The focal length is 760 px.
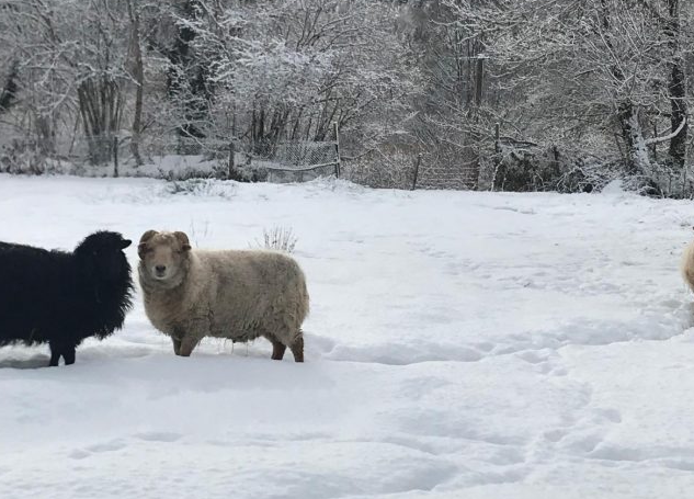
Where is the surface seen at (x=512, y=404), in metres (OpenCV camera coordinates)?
(1.12, 1.04, 5.09)

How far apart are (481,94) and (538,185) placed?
39.6ft

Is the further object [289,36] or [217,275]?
[289,36]

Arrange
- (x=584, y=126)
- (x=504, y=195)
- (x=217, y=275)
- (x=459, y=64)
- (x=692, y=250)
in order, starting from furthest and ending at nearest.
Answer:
1. (x=459, y=64)
2. (x=584, y=126)
3. (x=504, y=195)
4. (x=692, y=250)
5. (x=217, y=275)

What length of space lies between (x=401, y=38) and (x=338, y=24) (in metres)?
6.13

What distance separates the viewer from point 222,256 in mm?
6017

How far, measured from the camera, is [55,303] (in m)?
5.09

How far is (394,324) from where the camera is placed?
23.9 feet

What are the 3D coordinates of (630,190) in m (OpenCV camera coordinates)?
(7.01, -1.46, 18.72)

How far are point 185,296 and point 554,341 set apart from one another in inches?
133

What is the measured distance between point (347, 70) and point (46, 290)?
20239mm

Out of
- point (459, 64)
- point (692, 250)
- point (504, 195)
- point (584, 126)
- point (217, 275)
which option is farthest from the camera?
point (459, 64)

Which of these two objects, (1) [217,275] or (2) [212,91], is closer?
(1) [217,275]

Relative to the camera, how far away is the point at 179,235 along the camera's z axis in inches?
222

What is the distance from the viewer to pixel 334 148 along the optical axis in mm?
21407

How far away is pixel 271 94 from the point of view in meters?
22.9

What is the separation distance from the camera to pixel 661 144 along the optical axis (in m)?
23.1

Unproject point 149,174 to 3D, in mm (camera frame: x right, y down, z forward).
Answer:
(-5799, -2190, 22263)

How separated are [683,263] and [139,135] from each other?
61.1 ft

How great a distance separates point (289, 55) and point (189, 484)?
20.3 metres

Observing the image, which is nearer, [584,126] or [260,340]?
[260,340]

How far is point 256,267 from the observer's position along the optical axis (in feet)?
19.6

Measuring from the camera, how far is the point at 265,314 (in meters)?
5.83
